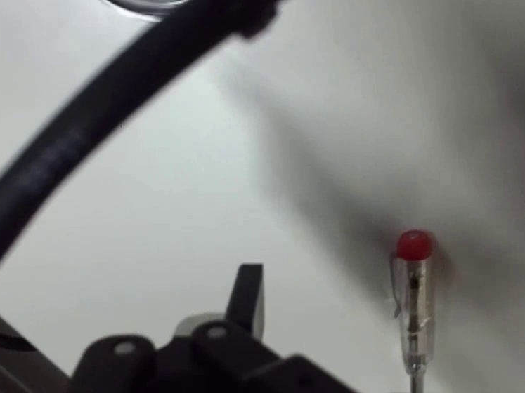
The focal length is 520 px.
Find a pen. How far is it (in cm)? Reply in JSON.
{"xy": [417, 309], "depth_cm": 24.8}
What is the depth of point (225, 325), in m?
0.118
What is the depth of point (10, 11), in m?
0.210
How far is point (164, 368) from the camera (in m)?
0.111
